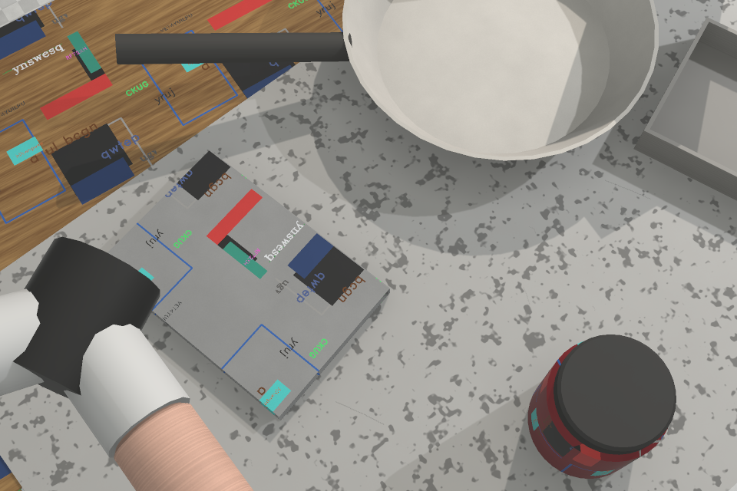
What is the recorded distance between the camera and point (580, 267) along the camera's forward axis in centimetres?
68.4

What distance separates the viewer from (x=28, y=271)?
0.680 meters

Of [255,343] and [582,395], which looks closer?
[582,395]

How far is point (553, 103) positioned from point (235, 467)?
0.403 metres

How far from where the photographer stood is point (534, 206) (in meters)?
0.702

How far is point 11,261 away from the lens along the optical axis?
2.244 feet

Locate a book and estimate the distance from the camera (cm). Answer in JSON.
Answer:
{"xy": [249, 282], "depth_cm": 66.5}

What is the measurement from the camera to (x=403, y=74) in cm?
74.0

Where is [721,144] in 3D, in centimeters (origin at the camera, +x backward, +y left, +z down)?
(-71.9, -27.1, -7.8)

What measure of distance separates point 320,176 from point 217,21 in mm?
166

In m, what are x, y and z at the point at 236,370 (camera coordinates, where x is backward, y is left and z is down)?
(-0.641, 0.090, 0.085)

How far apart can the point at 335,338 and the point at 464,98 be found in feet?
0.723

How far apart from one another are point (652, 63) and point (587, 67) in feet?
0.196

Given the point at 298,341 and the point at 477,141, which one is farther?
the point at 477,141

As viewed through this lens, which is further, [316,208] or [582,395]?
[316,208]

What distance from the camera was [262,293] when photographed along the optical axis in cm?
66.2

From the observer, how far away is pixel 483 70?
2.433 feet

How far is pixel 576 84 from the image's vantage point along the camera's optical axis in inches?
29.03
